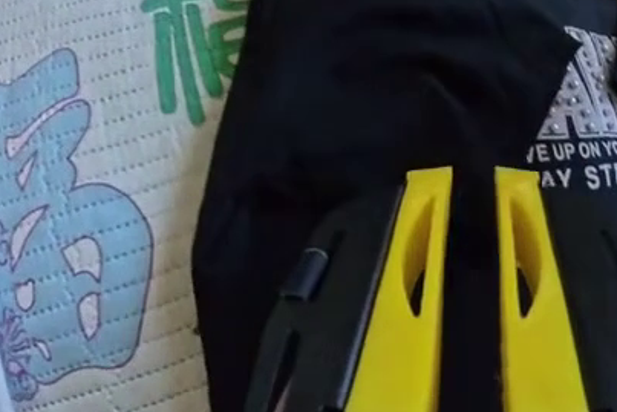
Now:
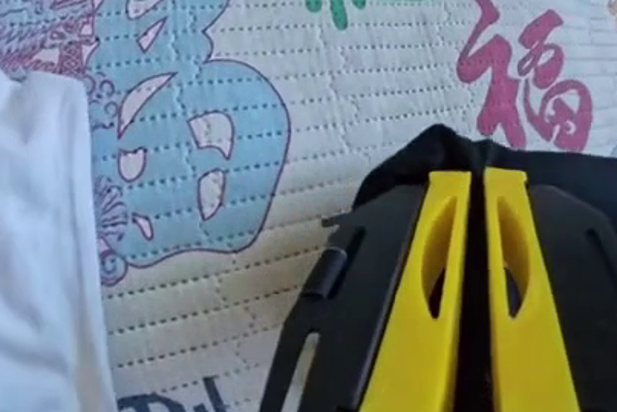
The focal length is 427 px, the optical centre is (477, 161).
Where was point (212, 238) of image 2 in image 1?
[97, 355]
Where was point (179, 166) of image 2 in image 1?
[60, 293]
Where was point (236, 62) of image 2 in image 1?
[98, 184]
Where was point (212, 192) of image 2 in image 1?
[90, 314]
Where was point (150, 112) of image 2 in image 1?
[32, 246]
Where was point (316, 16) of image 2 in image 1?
[171, 118]
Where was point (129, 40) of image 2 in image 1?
[10, 179]
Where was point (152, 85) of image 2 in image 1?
[31, 219]
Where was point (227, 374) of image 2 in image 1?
out of view
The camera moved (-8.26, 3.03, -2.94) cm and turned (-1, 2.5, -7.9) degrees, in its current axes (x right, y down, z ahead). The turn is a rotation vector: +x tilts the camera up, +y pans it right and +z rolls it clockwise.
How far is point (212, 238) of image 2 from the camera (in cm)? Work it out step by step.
Same point in image 1: (97, 355)
Lens distortion: too large to triangulate
Depth ≈ 16.5 cm
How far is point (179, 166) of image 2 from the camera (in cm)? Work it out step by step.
Same point in image 1: (60, 293)
Lens distortion: too large to triangulate
Depth ≈ 16.3 cm
